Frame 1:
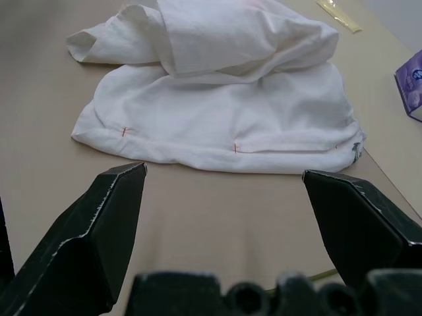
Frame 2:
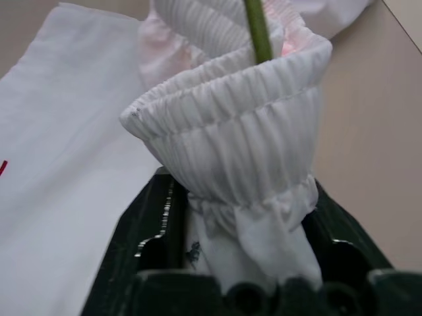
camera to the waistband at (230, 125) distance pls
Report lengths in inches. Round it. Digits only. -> 2
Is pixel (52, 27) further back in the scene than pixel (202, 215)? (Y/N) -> Y.
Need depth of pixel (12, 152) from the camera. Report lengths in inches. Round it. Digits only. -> 8
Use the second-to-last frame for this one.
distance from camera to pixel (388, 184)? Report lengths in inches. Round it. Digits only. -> 12
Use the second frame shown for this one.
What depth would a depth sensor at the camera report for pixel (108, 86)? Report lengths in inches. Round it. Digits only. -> 9
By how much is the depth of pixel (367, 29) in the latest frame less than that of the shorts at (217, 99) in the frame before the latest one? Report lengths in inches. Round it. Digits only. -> 3
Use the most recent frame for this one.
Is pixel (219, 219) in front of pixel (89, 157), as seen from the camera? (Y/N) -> Y.
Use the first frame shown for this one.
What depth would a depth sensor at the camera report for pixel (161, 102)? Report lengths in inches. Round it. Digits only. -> 10
